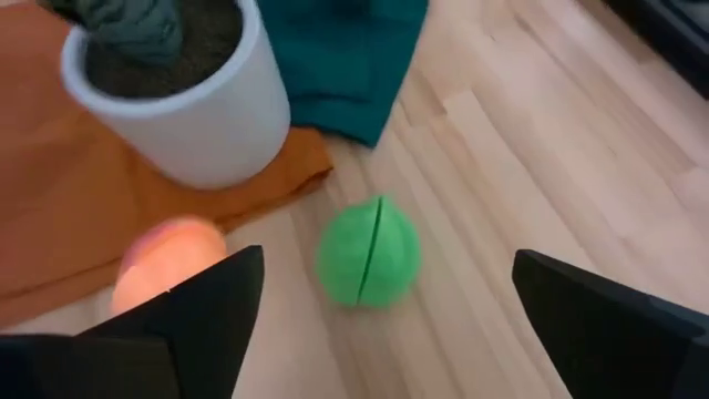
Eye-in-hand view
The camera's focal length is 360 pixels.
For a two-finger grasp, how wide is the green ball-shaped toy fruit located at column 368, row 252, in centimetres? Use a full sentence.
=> To fit around the green ball-shaped toy fruit located at column 368, row 252, the fingers should spread 5.1 centimetres.
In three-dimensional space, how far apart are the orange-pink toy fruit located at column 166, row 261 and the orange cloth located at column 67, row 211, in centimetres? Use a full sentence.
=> The Euclidean distance from the orange-pink toy fruit located at column 166, row 261 to the orange cloth located at column 67, row 211 measures 10.9 centimetres.
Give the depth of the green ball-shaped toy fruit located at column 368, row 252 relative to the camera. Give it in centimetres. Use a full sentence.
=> Measured from the camera, the green ball-shaped toy fruit located at column 368, row 252 is 15.0 centimetres away.
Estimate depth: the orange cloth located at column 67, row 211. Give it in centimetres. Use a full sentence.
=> In this image, the depth of the orange cloth located at column 67, row 211 is roughly 21.1 centimetres.
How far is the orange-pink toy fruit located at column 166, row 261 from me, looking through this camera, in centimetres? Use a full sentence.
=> The orange-pink toy fruit located at column 166, row 261 lies at roughly 15.3 centimetres from the camera.
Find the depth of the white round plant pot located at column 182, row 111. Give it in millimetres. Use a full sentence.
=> The camera is separated from the white round plant pot located at column 182, row 111 by 154 millimetres.
